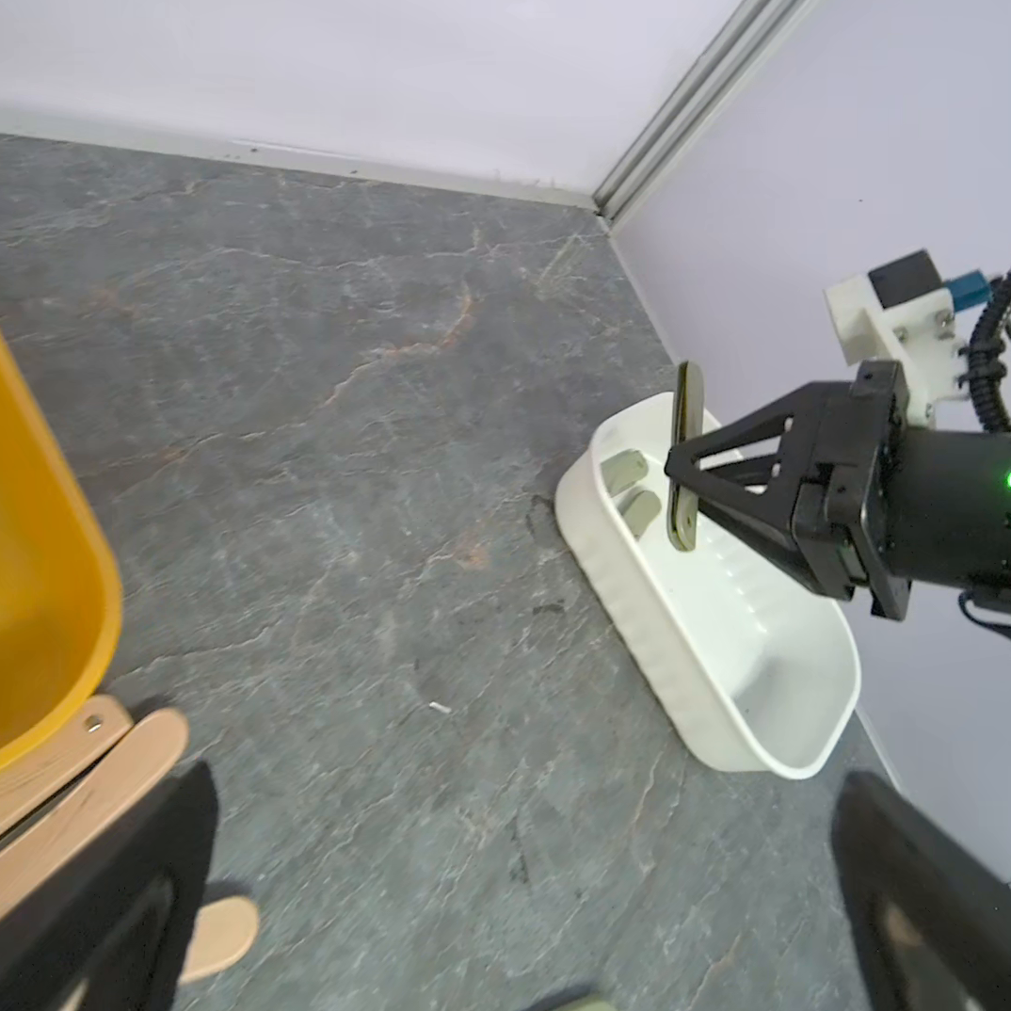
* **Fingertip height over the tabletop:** 0.241 metres
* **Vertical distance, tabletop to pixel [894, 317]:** 0.255 metres
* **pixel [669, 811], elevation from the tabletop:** 0.000 metres
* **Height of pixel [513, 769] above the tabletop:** 0.000 metres
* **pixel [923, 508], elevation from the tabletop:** 0.246 metres
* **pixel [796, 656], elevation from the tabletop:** 0.026 metres
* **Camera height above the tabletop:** 0.334 metres
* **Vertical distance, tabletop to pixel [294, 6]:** 0.089 metres
